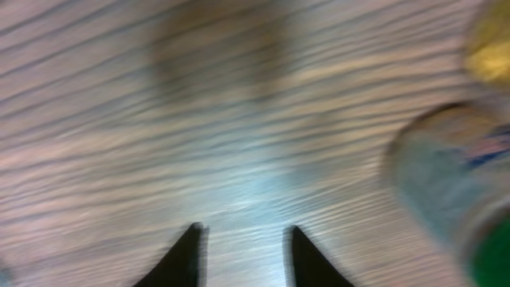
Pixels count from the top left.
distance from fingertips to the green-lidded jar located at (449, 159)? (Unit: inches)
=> 4.0 in.
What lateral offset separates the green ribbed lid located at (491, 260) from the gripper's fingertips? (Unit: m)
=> Right 0.093 m.
